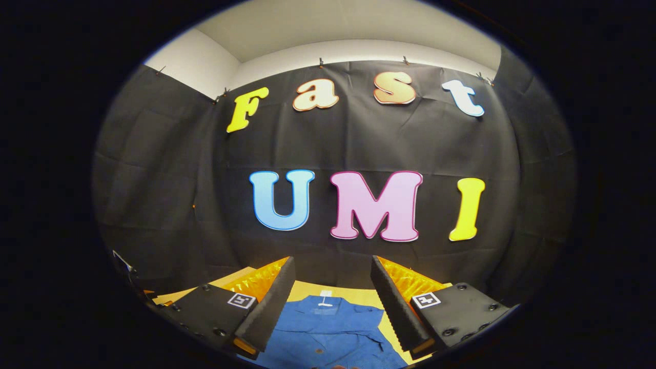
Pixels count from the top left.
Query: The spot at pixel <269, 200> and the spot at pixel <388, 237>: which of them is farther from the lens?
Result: the spot at pixel <269, 200>
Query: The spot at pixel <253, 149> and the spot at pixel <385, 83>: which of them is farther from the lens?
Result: the spot at pixel <253, 149>
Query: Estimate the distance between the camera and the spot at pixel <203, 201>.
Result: 71.6 cm
